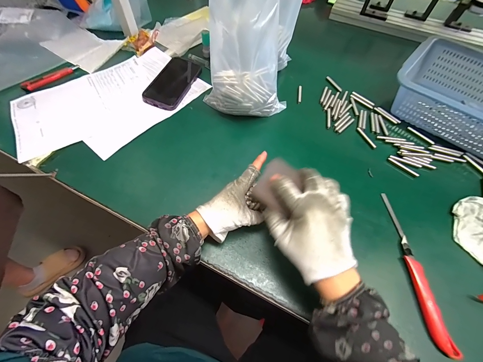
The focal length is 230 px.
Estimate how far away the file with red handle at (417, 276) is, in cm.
33.8
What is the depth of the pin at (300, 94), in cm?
54.1
